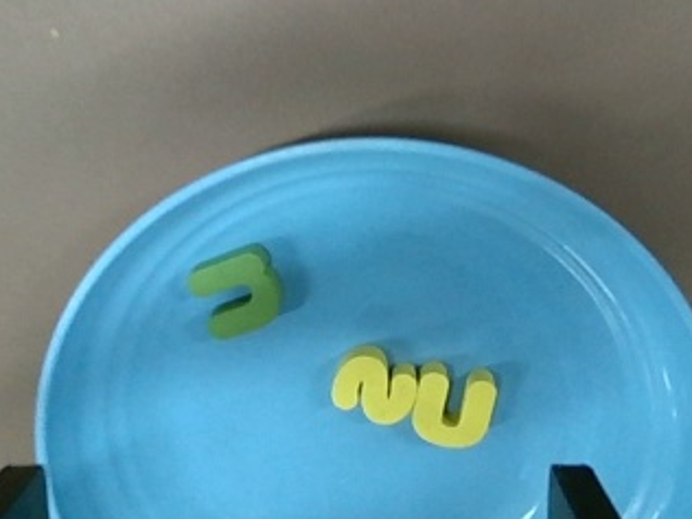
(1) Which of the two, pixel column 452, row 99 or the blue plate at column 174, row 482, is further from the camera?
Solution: The blue plate at column 174, row 482 is the farther one.
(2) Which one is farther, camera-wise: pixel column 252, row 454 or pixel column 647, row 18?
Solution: Pixel column 252, row 454.
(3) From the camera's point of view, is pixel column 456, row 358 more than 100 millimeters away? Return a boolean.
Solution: true
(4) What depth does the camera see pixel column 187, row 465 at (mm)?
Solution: Approximately 272 millimeters.
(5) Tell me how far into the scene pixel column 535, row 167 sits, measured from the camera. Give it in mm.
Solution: Close to 237 millimeters.
